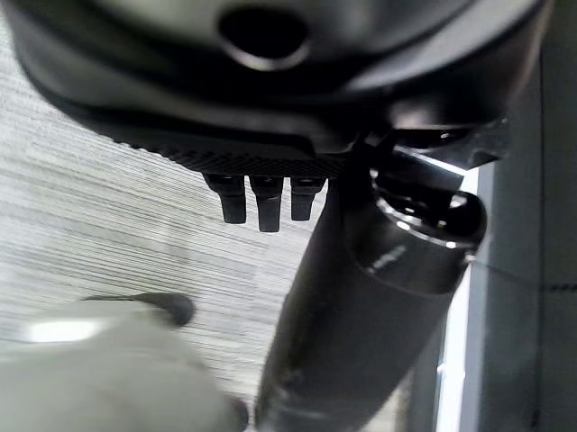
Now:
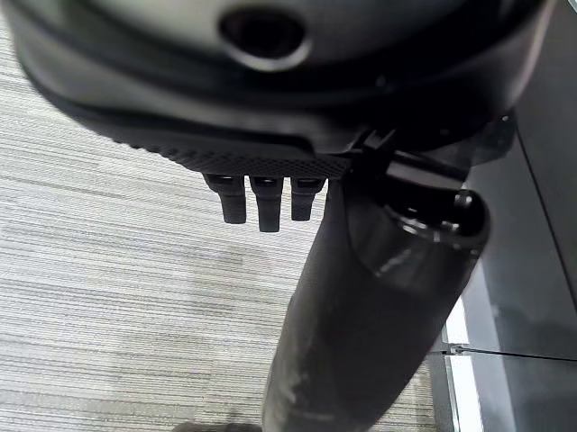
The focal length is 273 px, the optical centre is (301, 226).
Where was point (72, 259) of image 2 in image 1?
hidden
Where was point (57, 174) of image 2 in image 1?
hidden
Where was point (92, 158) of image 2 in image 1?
hidden
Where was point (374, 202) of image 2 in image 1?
on the gripper
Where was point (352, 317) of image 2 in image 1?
on the gripper
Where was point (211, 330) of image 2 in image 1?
hidden
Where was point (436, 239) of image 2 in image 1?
on the gripper
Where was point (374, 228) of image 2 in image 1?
on the gripper
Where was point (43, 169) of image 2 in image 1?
hidden
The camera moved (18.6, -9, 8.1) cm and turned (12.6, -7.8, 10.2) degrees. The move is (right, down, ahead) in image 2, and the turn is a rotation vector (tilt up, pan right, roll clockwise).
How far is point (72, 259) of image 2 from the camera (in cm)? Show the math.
Same point in image 1: hidden, so can't triangulate
Depth by eye ~ 49.1 cm
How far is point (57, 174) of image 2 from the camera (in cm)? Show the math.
Same point in image 1: hidden, so can't triangulate
Depth by eye ~ 53.4 cm
